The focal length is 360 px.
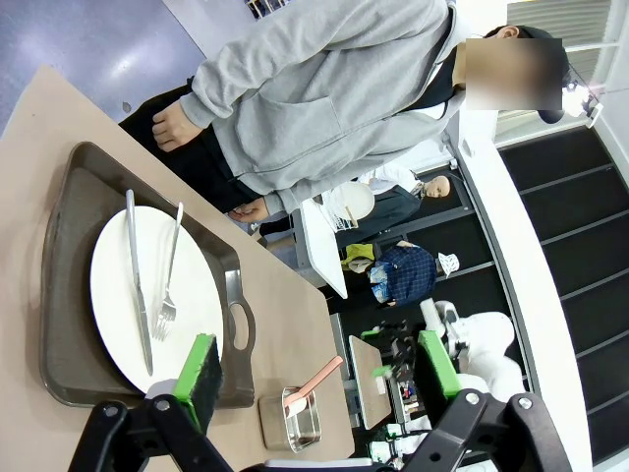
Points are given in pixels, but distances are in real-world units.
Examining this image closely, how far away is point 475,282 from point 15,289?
4220 mm

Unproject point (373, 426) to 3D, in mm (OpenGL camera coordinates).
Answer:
(390, -1193, -2078)

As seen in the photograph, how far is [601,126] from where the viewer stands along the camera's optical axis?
3.182 m

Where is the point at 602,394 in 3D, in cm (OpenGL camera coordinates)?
(302.1, -160.1, -258.9)

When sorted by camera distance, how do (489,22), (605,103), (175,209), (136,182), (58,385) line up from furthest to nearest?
(605,103) → (489,22) → (175,209) → (136,182) → (58,385)

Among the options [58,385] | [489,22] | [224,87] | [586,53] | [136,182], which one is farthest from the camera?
[586,53]

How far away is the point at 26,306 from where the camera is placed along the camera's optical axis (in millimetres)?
246

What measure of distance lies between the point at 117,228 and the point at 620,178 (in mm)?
4773

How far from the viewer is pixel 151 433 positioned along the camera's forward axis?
0.087m

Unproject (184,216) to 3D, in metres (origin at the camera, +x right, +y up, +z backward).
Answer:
(-0.193, 0.037, -0.511)

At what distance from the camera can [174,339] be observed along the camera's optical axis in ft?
1.420

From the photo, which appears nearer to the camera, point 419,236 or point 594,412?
point 594,412

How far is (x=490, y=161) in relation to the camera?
12.876ft

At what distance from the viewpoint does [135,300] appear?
38.0 cm

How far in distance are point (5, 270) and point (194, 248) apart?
30.5cm

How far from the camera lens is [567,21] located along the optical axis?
2.345 m

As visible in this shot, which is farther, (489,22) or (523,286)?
(523,286)

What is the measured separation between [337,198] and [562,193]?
314.0cm

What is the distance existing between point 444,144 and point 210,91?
4.151m

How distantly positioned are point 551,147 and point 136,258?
4.654 m

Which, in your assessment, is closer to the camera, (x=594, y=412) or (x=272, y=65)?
(x=272, y=65)

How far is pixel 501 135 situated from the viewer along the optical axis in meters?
3.860

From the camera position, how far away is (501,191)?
376.2 cm
